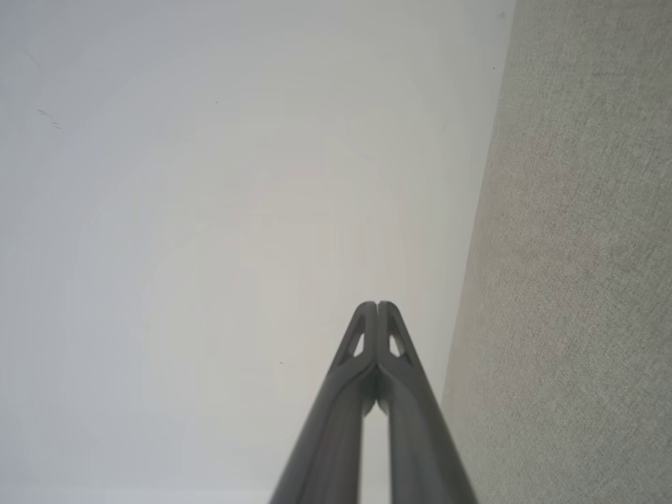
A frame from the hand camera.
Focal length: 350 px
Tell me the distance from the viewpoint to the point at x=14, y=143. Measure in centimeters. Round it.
49 cm or so.
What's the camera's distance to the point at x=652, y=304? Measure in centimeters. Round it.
I'd estimate 13 cm.
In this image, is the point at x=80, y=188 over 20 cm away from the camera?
Yes
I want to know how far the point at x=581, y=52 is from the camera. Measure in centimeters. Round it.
The depth is 18 cm.
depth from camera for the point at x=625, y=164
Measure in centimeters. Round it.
Close to 15 cm.
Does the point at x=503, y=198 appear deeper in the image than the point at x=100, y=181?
No
